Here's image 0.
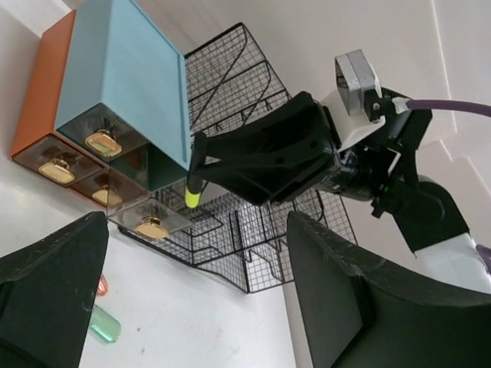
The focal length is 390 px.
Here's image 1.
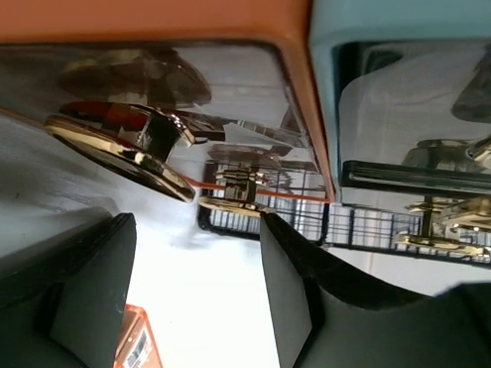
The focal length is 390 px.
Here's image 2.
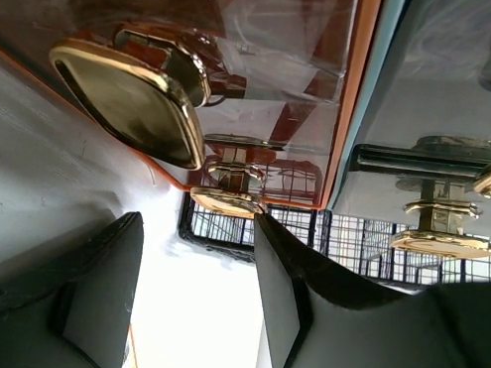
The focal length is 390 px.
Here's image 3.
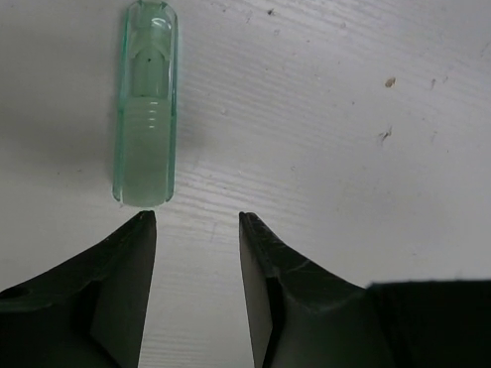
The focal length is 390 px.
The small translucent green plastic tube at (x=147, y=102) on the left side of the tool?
yes

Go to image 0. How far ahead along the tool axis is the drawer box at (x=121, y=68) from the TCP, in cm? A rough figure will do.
29 centimeters

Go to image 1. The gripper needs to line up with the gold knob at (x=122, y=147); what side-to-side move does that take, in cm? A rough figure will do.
1 centimeter left

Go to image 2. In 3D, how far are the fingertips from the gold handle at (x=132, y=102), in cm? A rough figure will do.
9 centimeters

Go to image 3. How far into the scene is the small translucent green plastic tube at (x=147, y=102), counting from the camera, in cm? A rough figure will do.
16 centimeters

